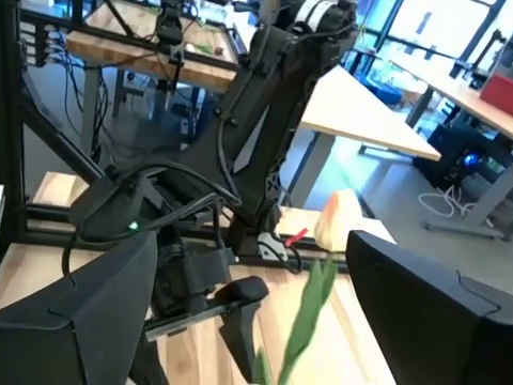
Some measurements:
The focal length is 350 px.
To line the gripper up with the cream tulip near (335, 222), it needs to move 68mm right.
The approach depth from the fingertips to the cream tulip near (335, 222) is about 135mm.
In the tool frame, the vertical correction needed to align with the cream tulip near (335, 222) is 57mm down.
